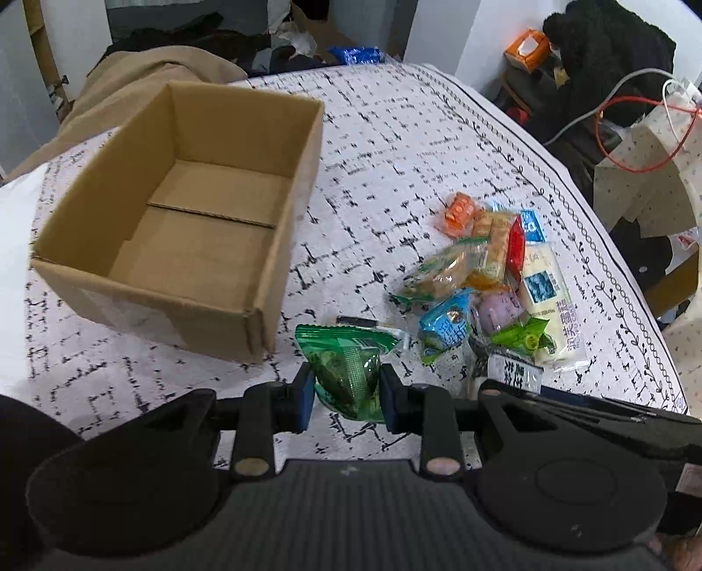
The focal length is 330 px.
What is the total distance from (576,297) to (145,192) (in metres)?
0.451

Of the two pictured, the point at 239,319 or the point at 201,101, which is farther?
the point at 201,101

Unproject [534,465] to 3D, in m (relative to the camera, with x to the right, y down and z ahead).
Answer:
(0.039, 0.037, 0.054)

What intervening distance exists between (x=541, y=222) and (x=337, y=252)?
24.9 cm

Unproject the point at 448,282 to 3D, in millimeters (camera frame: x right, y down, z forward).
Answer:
(76, -8, 238)

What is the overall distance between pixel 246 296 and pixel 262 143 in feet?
0.474

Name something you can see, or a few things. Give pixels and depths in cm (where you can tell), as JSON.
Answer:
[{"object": "dark bag", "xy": [610, 48]}, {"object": "green snack packet", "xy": [347, 365], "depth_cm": 12.6}, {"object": "beige garment", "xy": [145, 79], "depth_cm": 47.8}]

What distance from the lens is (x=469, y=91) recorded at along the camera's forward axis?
445mm

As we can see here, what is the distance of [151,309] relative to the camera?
0.147 meters

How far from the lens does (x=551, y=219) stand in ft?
1.087

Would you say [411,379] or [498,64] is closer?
[411,379]

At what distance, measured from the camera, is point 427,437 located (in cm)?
7.1

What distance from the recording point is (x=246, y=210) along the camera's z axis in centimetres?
27.7

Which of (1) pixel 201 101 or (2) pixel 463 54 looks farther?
(2) pixel 463 54

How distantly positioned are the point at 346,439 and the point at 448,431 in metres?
0.157

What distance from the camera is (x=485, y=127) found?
0.397 meters

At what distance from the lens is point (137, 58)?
545 mm

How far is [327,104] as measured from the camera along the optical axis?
37.8 centimetres
